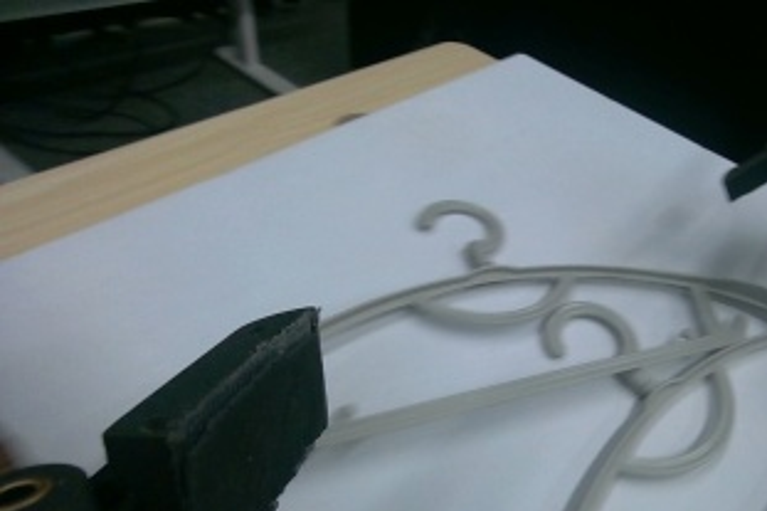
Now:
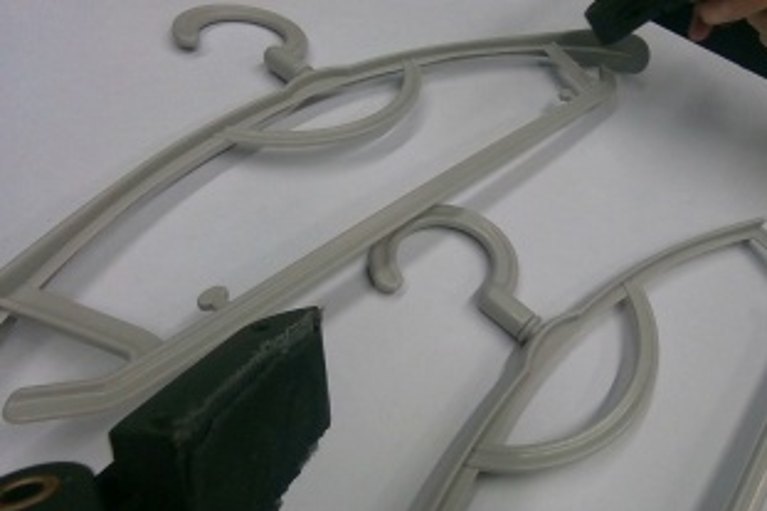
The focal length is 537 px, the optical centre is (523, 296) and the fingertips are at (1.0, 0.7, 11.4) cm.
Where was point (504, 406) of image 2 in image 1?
[634, 432]
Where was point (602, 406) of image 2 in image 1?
[696, 442]
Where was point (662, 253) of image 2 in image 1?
[740, 342]
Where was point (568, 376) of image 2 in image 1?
[672, 421]
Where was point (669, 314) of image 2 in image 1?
[744, 388]
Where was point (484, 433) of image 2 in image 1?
[621, 448]
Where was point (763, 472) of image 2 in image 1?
out of view
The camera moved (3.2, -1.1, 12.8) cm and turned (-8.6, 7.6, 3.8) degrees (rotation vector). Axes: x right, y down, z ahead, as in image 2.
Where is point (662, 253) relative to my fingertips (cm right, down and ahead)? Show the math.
In image 1: (740, 342)
Lens distortion: small
Without the rotation = (740, 342) rotated by (8.6, -7.6, -3.8) degrees = (661, 249)
Parallax in y = 249 - 253 = -4 px, too small to triangulate
Estimated depth ~ 27.6 cm
Right of the camera = (x - centre x) * depth / focal length = (662 - 523) * 27.6 / 537 = 7.1 cm
Down from the camera = (y - centre y) * depth / focal length = (253 - 296) * 27.6 / 537 = -2.2 cm
Offset = (right, down, depth) - fingertips = (7.1, -2.2, 27.6) - (1.0, 0.7, 11.4) = (6.1, -2.9, 16.2) cm
Between the fingers? no
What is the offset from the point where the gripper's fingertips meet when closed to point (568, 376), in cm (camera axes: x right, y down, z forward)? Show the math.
In image 1: (672, 421)
Lens distortion: small
Without the rotation = (672, 421) rotated by (8.6, -7.6, -3.8) degrees = (600, 329)
Parallax in y = 329 - 376 = -47 px
Pixels from centre = 329 - 296 = 33 px
Depth = (focal length * move down - pixels from centre * move ahead) / parallax = (537 * (-1.1) - 33 * 12.8) / (-47) = (-590.7 - 422.4) / (-47) = -1013.1 / (-47) = 21.6 cm
Right of the camera = (x - centre x) * depth / focal length = (568 - 523) * 21.6 / 537 = 1.8 cm
Down from the camera = (y - centre y) * depth / focal length = (376 - 296) * 21.6 / 537 = 3.2 cm
Offset = (right, down, depth) - fingertips = (1.8, 3.2, 21.6) - (1.0, 0.7, 11.4) = (0.8, 2.5, 10.2) cm
Between the fingers? no
